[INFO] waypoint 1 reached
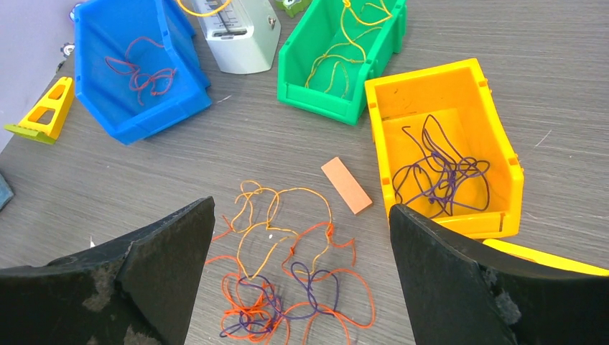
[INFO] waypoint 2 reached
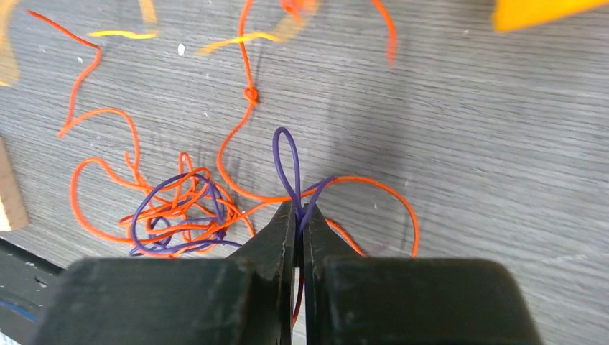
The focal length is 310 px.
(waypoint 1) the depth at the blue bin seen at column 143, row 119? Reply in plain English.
Seen from the camera, the blue bin seen at column 143, row 119 lies at a depth of 17.7 in.

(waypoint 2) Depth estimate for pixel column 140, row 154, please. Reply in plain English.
Pixel column 140, row 154 sits 7.8 in from the camera.

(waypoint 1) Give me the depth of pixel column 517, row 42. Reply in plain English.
The scene depth at pixel column 517, row 42 is 16.1 in.

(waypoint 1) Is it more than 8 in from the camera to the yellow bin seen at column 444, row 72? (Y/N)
Y

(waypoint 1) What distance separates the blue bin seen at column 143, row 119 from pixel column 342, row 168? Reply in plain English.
As the crow flies, the blue bin seen at column 143, row 119 to pixel column 342, row 168 is 11.7 in.

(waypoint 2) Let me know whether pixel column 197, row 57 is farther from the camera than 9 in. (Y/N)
N

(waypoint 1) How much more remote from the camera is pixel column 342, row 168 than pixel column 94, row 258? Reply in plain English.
From the viewpoint, pixel column 342, row 168 is farther than pixel column 94, row 258 by approximately 12.1 in.

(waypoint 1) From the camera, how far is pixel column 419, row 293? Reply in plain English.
The range from the camera to pixel column 419, row 293 is 4.3 in.

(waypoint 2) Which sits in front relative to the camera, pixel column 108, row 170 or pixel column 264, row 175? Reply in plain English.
Of pixel column 108, row 170 and pixel column 264, row 175, the camera is closer to pixel column 264, row 175.

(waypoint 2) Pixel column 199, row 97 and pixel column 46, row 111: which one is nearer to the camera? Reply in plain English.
Between pixel column 199, row 97 and pixel column 46, row 111, the one more in the foreground is pixel column 199, row 97.

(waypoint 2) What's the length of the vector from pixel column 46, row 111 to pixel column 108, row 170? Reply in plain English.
The distance from pixel column 46, row 111 to pixel column 108, row 170 is 2.6 in.

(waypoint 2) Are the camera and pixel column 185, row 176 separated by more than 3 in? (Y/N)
Y

